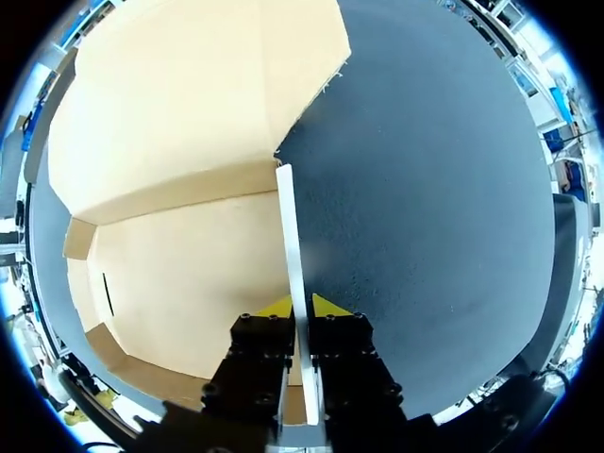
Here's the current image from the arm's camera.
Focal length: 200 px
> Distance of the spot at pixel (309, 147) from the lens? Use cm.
About 11.7 cm
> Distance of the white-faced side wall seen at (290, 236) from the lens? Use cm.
About 7.9 cm
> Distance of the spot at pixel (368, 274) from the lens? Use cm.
About 11.6 cm
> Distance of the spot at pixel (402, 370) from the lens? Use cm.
About 11.4 cm
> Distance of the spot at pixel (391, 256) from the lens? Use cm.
About 11.6 cm
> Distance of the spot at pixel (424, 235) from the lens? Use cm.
About 11.6 cm
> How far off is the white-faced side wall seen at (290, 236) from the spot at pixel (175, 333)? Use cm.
About 12.2 cm
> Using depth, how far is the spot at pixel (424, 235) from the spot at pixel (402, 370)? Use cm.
About 11.0 cm
